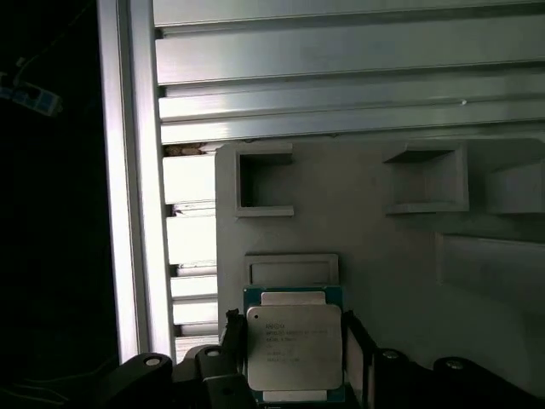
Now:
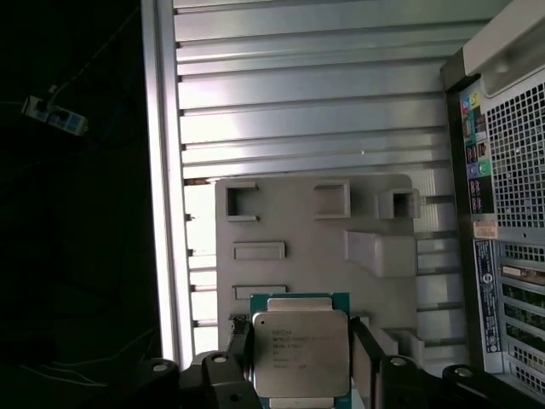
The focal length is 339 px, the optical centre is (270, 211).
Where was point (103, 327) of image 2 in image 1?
[82, 338]
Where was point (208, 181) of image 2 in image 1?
[203, 149]
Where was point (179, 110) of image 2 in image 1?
[154, 29]
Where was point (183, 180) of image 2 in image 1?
[161, 147]
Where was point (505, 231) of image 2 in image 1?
out of view
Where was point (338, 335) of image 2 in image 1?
moved
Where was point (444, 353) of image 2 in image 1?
out of view
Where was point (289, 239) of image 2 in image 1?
[344, 249]
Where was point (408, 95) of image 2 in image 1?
out of view
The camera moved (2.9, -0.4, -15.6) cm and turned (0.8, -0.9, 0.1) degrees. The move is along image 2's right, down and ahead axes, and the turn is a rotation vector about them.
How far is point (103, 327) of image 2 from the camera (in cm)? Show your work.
Match in image 1: (82, 338)
Lens distortion: small
With the camera's turn undone = (82, 338) rotated by (-0.8, 0.9, -0.1) degrees = (88, 343)
Shift in y = 343 - 327 = 16 px
Pixels from centre = 343 - 211 = 132 px
Depth = (focal length × move down - pixels from centre × move ahead) / shift = (339 × (-0.4) - 132 × (-15.6)) / 16 = (-135.6 - (-2059.2)) / 16 = 1923.6 / 16 = 120.2 cm
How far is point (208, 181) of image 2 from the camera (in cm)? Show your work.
Match in image 1: (203, 149)
Lens distortion: small
With the camera's turn undone = (203, 149) rotated by (-0.8, 0.9, -0.1) degrees = (209, 154)
Shift in y = 154 - 181 = -27 px
Pixels from centre = 154 - 211 = -57 px
Depth = (focal length × move down - pixels from centre × move ahead) / shift = (339 × (-0.4) - (-57) × (-15.6)) / (-27) = (-135.6 - 889.2) / (-27) = -1024.8 / (-27) = 38.0 cm
